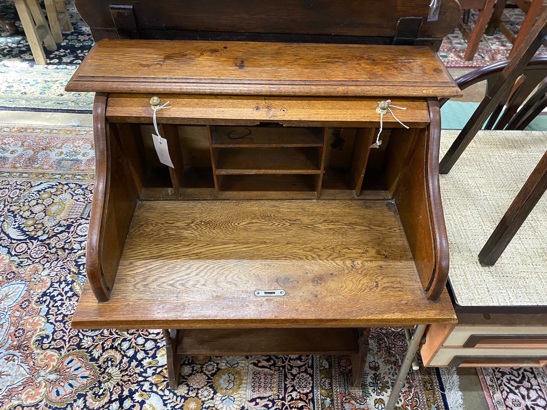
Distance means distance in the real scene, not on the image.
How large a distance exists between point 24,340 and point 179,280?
1.03 metres

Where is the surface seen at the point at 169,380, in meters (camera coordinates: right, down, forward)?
(-0.40, 0.68, 1.51)

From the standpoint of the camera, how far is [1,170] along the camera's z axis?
237 centimetres

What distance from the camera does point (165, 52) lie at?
111 cm

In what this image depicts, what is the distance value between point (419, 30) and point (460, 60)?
2.74 m

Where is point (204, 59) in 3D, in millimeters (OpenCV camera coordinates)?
(-194, -408, 1090)

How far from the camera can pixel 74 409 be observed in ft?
4.87

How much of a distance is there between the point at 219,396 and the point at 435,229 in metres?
1.08

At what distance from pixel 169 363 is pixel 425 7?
1458mm

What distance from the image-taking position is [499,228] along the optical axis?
1171 millimetres

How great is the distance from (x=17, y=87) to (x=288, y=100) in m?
2.91

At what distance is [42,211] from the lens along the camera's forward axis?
216cm

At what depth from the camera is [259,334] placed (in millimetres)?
1554

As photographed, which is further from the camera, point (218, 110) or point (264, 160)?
point (264, 160)

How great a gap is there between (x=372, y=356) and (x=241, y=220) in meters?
0.88

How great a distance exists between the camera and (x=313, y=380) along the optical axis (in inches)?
62.4

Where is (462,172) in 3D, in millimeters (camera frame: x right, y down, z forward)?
(759, -130, 1557)

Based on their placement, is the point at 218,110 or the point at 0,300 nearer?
the point at 218,110

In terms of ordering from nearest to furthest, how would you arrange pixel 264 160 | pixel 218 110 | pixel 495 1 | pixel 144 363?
1. pixel 218 110
2. pixel 264 160
3. pixel 144 363
4. pixel 495 1

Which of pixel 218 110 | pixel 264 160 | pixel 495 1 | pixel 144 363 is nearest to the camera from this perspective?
pixel 218 110

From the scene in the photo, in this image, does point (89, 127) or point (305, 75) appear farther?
point (89, 127)

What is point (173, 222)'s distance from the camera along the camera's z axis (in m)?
1.27

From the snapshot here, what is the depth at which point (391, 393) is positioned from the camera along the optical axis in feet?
4.65
